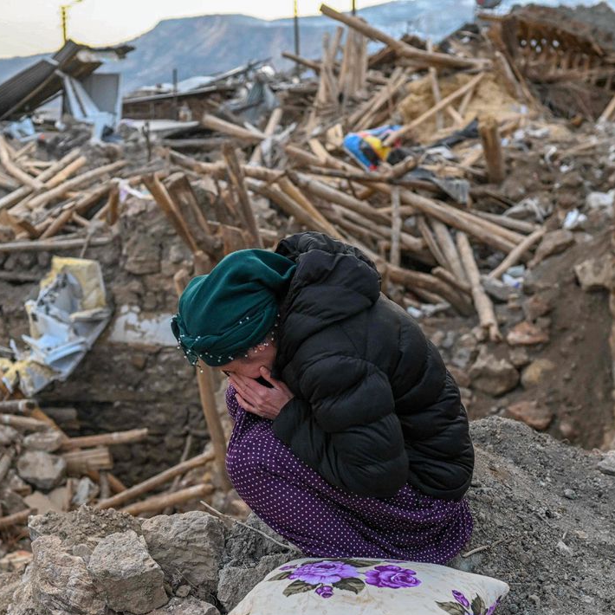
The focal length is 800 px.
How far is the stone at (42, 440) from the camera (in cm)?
684.8
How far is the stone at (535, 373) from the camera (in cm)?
750.0
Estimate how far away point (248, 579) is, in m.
2.77
